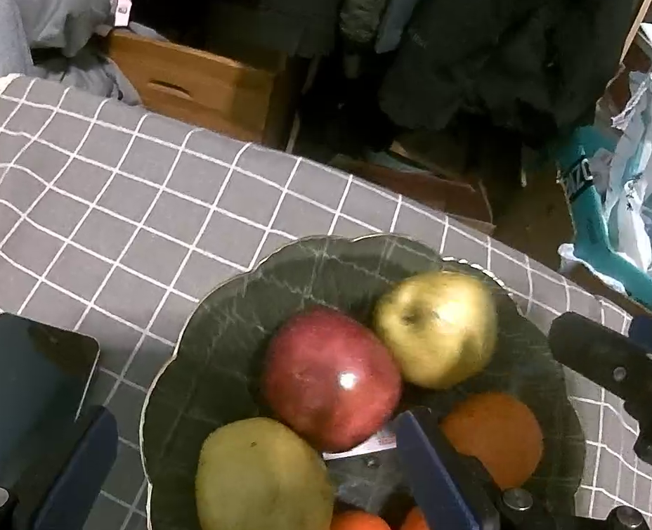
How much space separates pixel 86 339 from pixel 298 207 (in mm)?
164

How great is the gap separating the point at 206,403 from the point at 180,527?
0.063m

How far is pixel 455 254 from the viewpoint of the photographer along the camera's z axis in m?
0.312

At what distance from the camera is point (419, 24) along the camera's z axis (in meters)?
0.409

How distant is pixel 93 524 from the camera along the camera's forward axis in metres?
0.167

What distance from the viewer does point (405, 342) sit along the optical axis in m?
0.209

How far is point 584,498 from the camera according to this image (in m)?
0.226

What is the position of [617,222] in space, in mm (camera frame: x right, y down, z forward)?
(418, -66, 508)

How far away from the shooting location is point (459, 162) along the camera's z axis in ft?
2.679

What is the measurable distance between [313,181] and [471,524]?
266 millimetres

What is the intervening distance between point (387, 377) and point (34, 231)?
0.789 feet

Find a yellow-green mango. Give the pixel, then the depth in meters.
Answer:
[264,500], 0.153 meters

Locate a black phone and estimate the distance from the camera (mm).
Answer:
(11, 404), 178 mm

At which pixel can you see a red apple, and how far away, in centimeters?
[331, 378], 18.5 centimeters

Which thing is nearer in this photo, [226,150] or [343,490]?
[343,490]

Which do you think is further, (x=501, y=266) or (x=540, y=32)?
(x=540, y=32)

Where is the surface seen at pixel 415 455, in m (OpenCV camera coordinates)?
(0.024, 0.047, 0.099)

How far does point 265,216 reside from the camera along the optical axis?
0.952 feet

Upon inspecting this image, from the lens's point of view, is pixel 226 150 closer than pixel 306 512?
No

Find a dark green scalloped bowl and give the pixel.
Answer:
(549, 344)

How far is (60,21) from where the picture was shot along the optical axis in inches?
17.74
